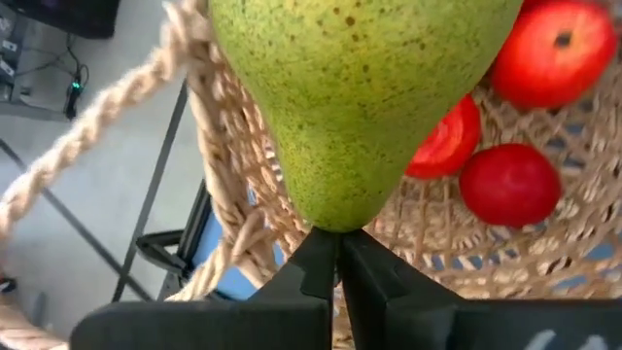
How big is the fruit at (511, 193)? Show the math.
Physical size ≈ 6.5 cm
Opposite edges: (500, 145), (520, 227)
Apparent size = √((520 − 500)² + (227 − 145)²) = 84 px
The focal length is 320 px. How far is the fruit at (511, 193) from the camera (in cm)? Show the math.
Depth = focal length × physical size ÷ apparent size = 320 × 6.5 ÷ 84 = 24.8 cm
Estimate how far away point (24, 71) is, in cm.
232.0
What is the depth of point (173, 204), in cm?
174.1
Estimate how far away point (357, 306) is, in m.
0.09
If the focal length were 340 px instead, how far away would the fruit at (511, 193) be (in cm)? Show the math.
Depth = focal length × physical size ÷ apparent size = 340 × 6.5 ÷ 84 = 26.3 cm
